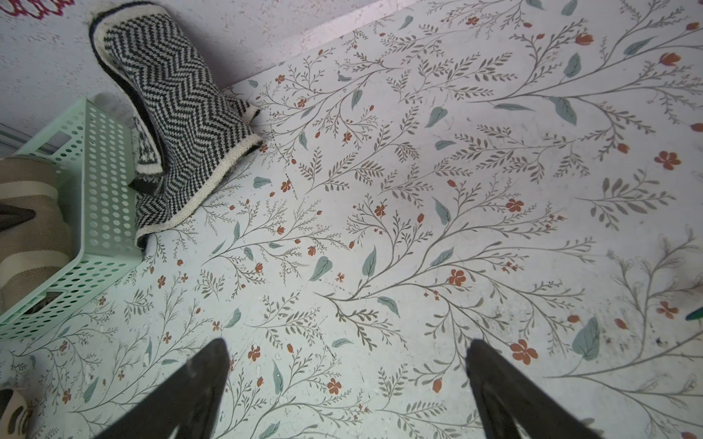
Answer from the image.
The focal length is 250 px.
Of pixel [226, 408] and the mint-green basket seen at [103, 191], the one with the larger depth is the mint-green basket seen at [103, 191].
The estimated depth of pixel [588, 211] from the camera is 230mm.
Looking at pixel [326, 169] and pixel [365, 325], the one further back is pixel [326, 169].
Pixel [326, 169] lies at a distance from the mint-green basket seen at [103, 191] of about 401mm.
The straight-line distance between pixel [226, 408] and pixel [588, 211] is 428mm.
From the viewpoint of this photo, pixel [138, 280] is 391mm away.
